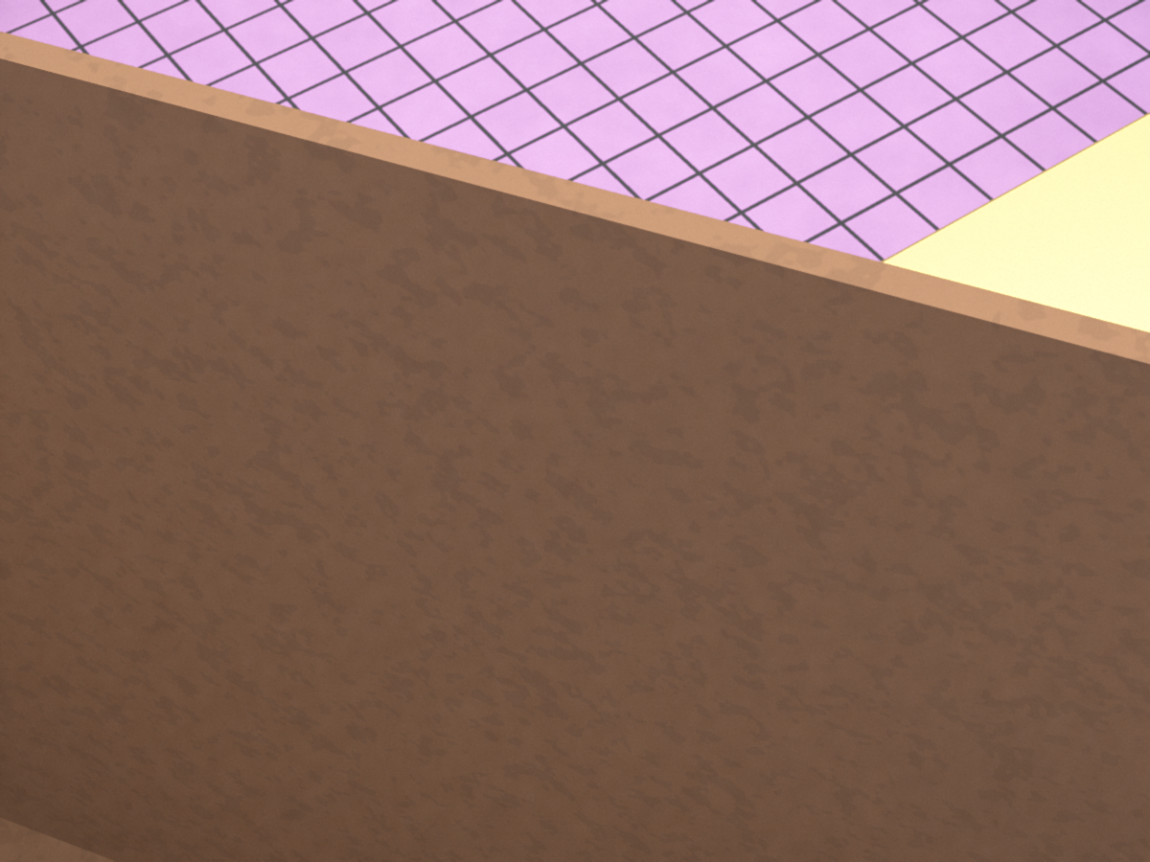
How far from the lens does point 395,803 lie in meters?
0.341

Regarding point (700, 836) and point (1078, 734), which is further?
point (700, 836)

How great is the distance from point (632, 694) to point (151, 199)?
9.5 cm

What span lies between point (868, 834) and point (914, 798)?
15mm

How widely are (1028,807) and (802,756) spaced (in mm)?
31

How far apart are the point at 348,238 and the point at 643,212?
0.038 m

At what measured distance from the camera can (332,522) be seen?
0.282 meters

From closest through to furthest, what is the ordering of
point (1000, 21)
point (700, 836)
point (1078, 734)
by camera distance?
point (1078, 734), point (700, 836), point (1000, 21)

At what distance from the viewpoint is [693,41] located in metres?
1.649

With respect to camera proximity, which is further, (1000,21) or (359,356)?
(1000,21)

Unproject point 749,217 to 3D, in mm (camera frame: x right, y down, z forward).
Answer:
(128, -156, 1522)

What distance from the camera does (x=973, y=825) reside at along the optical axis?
275 mm

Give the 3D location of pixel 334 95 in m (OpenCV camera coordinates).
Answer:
(-0.188, -0.262, 1.624)

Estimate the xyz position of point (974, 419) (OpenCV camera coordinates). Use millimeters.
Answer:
(41, -1, 216)

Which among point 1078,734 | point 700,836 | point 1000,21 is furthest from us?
point 1000,21

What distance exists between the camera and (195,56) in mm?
1660

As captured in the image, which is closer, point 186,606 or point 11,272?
point 11,272

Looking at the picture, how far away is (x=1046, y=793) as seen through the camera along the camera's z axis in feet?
0.862

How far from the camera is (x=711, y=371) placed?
8.91 inches

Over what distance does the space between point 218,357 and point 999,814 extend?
0.383 ft

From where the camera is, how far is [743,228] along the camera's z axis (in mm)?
213

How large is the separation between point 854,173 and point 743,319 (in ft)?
4.447

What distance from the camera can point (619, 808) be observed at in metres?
0.311
